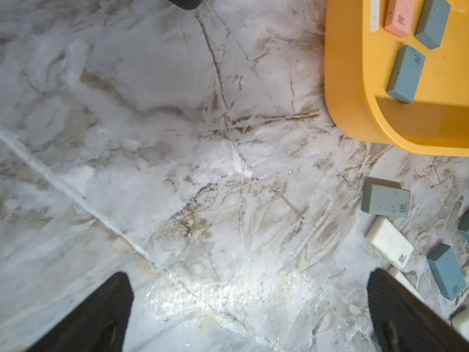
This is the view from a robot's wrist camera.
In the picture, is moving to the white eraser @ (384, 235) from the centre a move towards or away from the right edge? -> towards
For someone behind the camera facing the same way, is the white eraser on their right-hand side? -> yes
